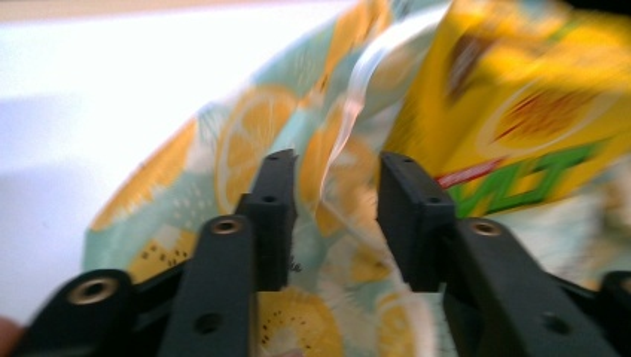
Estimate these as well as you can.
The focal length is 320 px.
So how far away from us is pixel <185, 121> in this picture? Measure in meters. 0.208
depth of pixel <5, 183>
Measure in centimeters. 16.1
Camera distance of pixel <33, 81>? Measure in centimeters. 20.8
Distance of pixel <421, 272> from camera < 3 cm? no
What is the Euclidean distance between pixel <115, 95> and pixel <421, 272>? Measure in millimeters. 220
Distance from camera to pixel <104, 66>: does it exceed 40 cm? no
